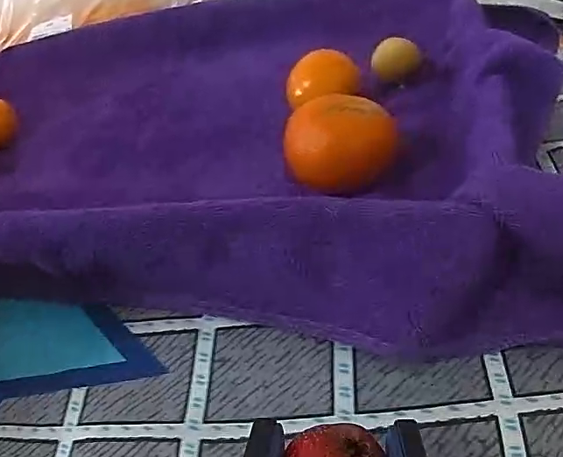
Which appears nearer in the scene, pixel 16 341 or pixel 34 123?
pixel 16 341

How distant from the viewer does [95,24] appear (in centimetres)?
34.2

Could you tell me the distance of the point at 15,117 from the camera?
0.30 m

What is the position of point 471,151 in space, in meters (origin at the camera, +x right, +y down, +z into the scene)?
(0.062, -0.026, 0.170)

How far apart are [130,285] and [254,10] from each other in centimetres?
20.7

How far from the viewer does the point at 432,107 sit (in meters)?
0.23

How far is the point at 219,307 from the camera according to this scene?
0.17 m

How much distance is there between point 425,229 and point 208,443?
82 mm

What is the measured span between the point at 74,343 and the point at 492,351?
137 millimetres

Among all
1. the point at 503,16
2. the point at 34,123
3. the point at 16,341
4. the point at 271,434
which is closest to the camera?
the point at 271,434

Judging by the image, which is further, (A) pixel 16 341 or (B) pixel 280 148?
(B) pixel 280 148

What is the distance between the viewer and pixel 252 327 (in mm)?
166

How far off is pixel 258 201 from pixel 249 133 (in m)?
0.10

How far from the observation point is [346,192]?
0.19 meters

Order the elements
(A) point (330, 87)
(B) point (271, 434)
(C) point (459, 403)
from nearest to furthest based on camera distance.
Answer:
1. (B) point (271, 434)
2. (C) point (459, 403)
3. (A) point (330, 87)

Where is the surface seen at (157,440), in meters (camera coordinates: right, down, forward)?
(-0.036, 0.059, 0.142)

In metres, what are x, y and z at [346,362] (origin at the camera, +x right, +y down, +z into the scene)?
(0.018, 0.038, 0.150)

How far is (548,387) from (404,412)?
4.1 centimetres

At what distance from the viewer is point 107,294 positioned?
0.18 m

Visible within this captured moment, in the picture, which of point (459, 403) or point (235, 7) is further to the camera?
point (235, 7)

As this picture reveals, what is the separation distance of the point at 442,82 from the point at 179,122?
0.13 meters

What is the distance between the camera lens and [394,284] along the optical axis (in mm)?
141

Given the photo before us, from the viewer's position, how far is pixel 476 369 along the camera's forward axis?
0.14 metres
